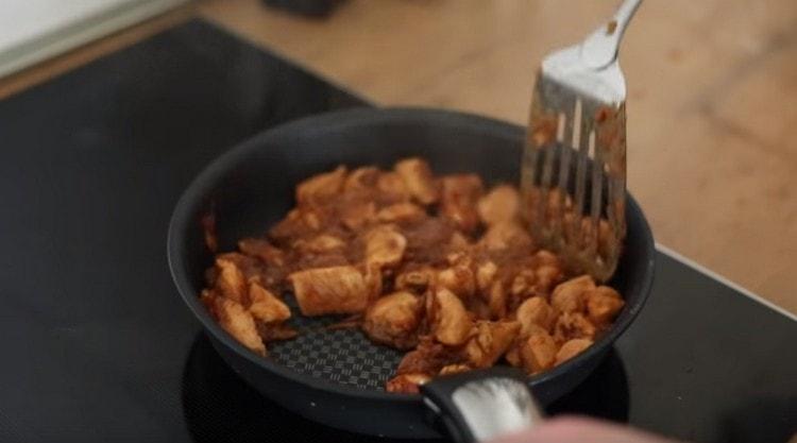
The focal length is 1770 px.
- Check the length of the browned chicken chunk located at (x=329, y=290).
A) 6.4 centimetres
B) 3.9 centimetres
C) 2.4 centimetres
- B) 3.9 centimetres
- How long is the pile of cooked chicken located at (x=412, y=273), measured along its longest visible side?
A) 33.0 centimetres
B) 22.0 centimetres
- B) 22.0 centimetres
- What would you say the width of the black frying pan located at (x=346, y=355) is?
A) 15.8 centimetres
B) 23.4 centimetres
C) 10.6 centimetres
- B) 23.4 centimetres
